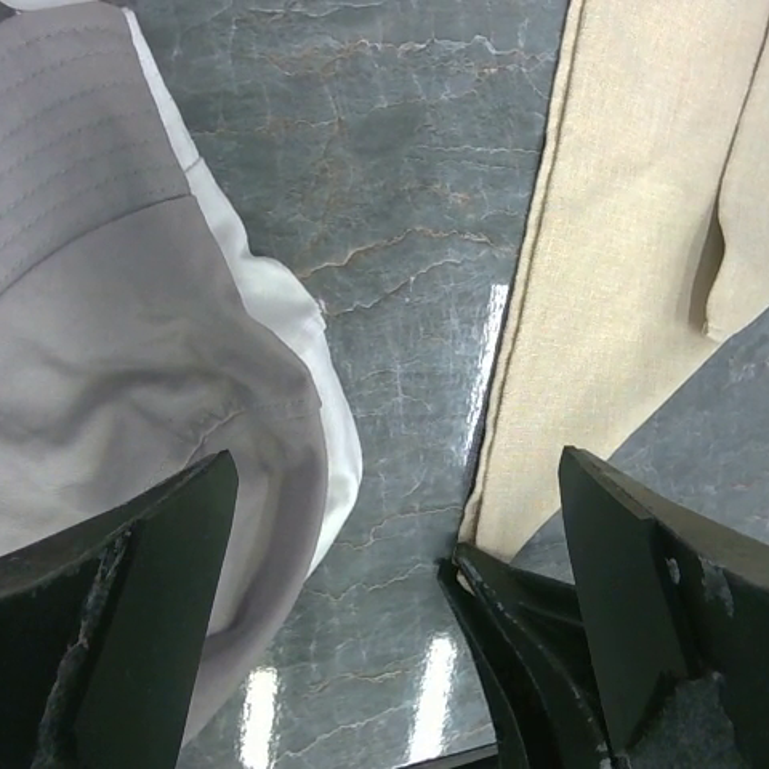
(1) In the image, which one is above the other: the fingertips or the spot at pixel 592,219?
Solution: the spot at pixel 592,219
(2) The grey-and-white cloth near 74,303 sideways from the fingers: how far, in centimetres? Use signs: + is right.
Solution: -10.1
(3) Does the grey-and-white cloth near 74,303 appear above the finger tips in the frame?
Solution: yes
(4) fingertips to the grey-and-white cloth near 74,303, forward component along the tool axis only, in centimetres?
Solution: 6.3
